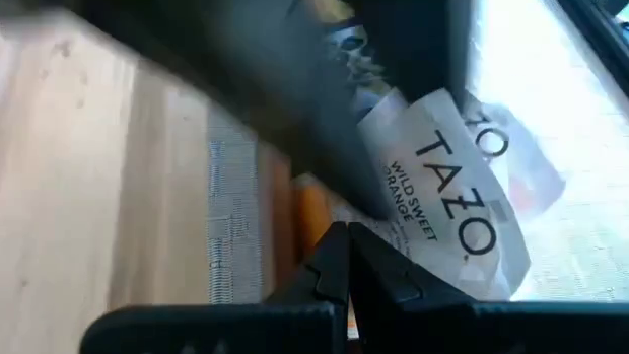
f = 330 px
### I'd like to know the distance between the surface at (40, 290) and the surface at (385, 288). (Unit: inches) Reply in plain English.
Taking depth into account, the surface at (40, 290) and the surface at (385, 288) are 5.3 in apart.

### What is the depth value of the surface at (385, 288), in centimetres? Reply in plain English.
The camera is separated from the surface at (385, 288) by 6.4 cm.

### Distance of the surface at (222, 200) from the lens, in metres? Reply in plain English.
Measured from the camera, the surface at (222, 200) is 0.156 m away.

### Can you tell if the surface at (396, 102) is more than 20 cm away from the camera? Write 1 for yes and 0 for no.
0

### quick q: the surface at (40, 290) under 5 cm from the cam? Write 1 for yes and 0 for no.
0

